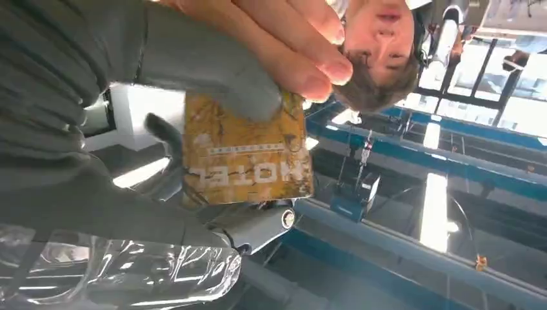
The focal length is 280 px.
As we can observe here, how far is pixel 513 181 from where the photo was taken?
2131 millimetres

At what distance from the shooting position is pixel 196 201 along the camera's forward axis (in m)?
0.120

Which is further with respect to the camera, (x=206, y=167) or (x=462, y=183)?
(x=462, y=183)

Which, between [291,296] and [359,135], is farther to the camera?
[359,135]

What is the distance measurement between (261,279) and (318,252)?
403 millimetres

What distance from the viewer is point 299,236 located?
1850mm

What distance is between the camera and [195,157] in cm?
12.1

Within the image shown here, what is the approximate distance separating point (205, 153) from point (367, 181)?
66.04 inches

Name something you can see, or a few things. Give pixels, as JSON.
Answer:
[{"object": "orange hotel card", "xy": [248, 158]}]

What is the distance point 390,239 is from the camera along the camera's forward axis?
5.458ft

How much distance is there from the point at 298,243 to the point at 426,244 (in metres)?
0.773

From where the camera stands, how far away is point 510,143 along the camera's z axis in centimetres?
271.6

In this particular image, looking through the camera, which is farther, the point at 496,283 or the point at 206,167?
the point at 496,283

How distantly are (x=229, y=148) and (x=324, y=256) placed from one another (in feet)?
5.956

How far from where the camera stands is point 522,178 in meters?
2.112

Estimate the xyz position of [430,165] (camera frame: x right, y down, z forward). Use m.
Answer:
(1.399, 0.072, 2.478)

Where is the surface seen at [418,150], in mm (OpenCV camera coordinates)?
(1301, -61, 2491)

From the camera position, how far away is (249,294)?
1.703 metres
